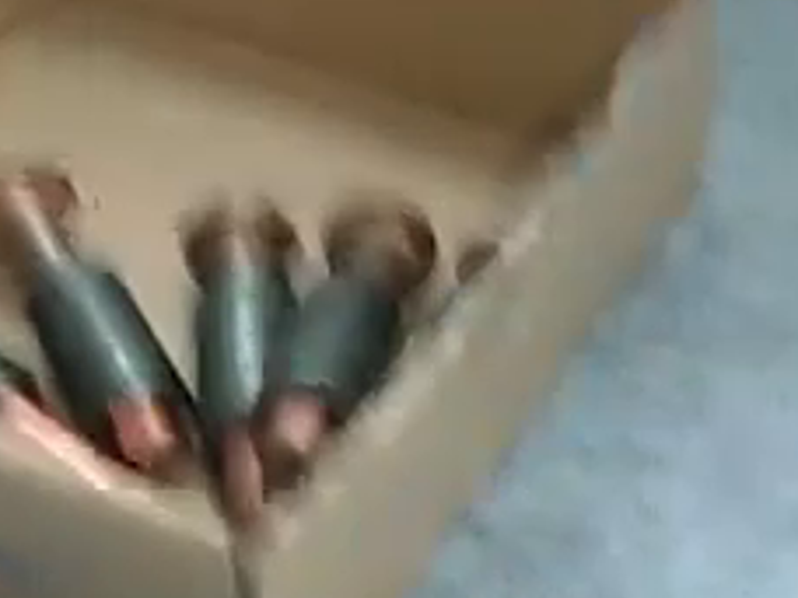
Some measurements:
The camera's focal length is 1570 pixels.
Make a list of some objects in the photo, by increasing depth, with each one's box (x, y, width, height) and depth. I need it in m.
1. black and copper cylinder: [256, 196, 182, 297]; 0.260 m
2. black and copper cylinder: [182, 199, 119, 326]; 0.276 m

